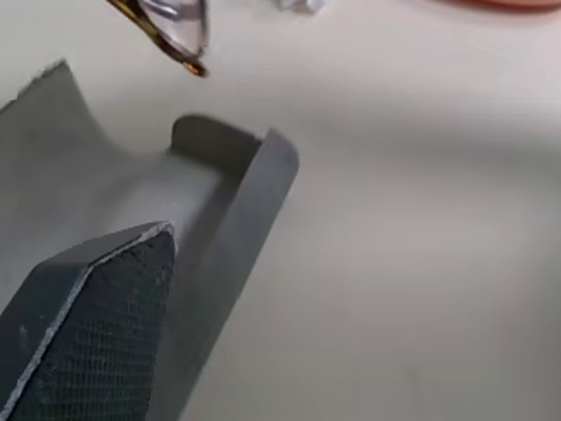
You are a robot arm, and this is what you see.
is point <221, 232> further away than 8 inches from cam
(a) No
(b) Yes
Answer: (b)
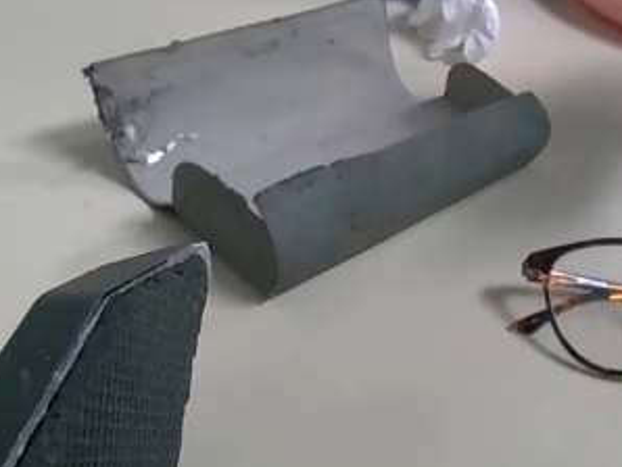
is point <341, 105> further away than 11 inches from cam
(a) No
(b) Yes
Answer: (b)
